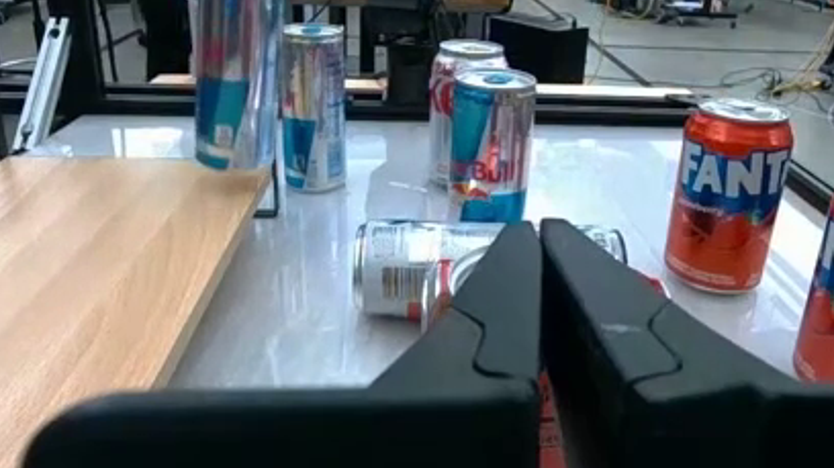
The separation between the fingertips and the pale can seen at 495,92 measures thirty-one centimetres.
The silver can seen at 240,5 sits thirty-six centimetres from the gripper's fingertips.
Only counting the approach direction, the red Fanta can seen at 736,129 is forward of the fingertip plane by twenty-nine centimetres.
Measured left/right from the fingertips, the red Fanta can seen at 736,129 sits fifteen centimetres to the right.
